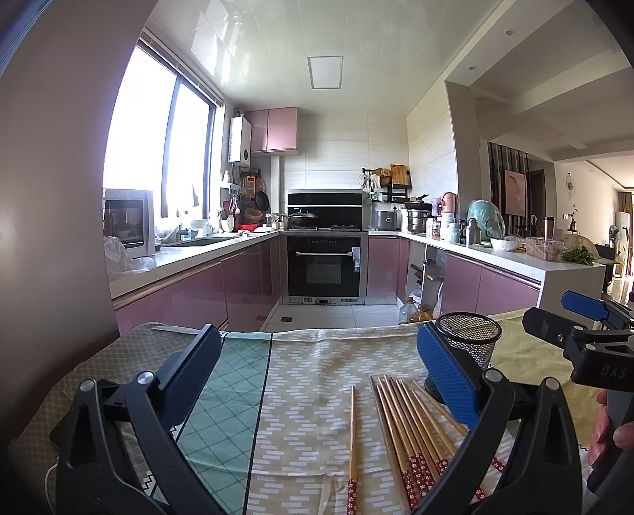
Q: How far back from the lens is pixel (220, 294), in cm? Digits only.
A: 110.7
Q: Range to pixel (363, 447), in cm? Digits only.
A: 18.7
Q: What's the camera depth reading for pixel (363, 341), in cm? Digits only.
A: 40.0
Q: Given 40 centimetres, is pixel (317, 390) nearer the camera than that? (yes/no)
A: Yes.
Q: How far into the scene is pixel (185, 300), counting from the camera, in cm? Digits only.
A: 78.8
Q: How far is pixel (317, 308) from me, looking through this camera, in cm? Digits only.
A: 252.9
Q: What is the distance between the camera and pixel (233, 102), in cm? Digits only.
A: 226.4
